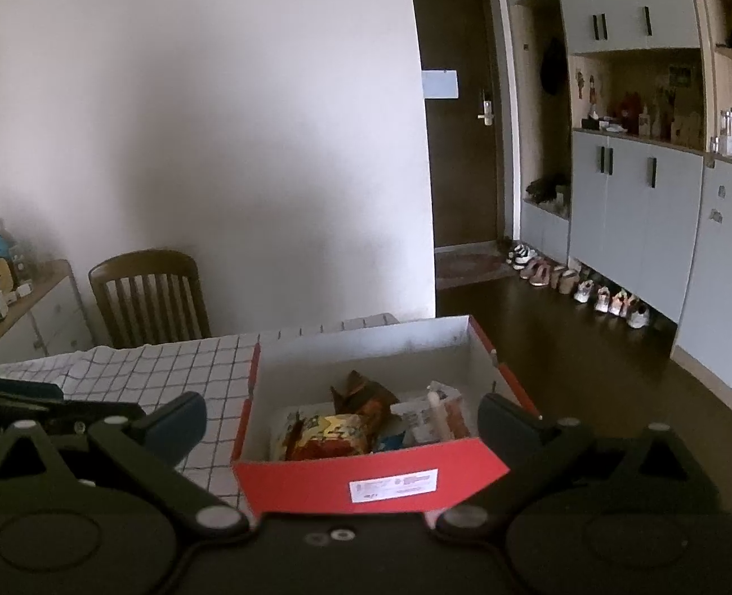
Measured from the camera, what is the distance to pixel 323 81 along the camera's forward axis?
3.820 ft

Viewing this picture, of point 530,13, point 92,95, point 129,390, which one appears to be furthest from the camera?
point 530,13

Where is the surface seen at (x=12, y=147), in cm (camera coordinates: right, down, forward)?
(-122.6, -53.2, 100.0)

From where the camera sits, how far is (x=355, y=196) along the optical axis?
1.336 metres

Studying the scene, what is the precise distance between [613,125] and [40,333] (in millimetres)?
2824

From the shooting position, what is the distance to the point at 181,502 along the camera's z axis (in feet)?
0.187

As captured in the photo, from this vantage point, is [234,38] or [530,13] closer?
[234,38]

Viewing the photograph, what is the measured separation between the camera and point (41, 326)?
1002mm

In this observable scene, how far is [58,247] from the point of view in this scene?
118.9 cm

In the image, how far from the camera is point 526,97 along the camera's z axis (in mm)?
2626

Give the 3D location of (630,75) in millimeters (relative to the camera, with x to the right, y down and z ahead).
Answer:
(1575, -1296, 1851)

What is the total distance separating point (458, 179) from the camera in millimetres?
3013

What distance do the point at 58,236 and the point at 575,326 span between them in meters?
2.428

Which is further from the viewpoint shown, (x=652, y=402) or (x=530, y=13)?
(x=530, y=13)

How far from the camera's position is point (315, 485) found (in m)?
0.346

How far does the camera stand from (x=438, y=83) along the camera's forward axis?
2.696 metres

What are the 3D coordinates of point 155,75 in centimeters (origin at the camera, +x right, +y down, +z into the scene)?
(-64.3, -69.2, 104.6)

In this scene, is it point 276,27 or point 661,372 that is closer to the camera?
point 276,27

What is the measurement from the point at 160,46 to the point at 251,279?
2.768 feet

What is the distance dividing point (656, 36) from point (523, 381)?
1.724 m

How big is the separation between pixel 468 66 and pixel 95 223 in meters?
2.652

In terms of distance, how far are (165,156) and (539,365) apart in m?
1.756

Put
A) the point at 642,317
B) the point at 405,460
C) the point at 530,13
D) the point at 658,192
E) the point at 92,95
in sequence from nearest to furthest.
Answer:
the point at 405,460 < the point at 92,95 < the point at 658,192 < the point at 642,317 < the point at 530,13
